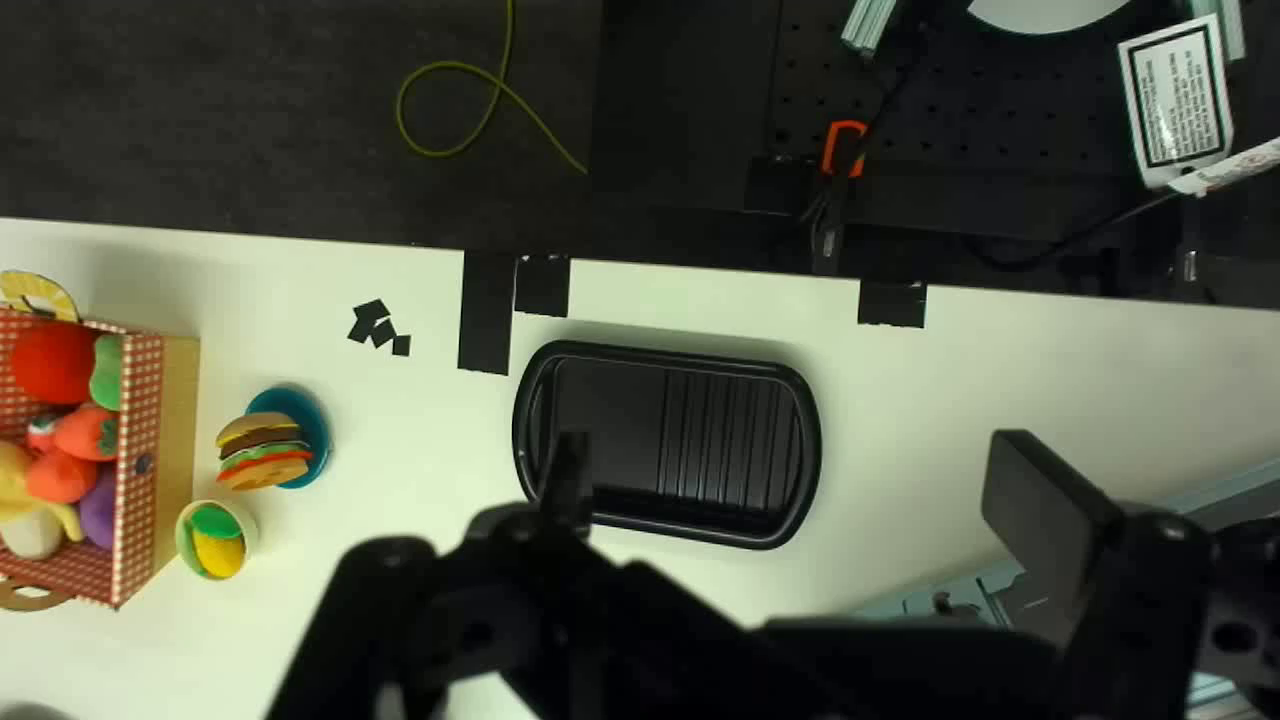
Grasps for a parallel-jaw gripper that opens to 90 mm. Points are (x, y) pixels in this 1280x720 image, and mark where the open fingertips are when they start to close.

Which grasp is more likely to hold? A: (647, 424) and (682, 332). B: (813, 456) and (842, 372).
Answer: A

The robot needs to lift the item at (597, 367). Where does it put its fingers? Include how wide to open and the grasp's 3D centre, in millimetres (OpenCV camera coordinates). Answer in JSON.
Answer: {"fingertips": [[665, 418], [672, 337]], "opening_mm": 70, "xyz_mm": [23, 14, 627]}

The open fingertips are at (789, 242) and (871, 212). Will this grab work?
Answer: Yes

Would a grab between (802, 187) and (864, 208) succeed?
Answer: Yes

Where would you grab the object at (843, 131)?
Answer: [[807, 168], [876, 194]]

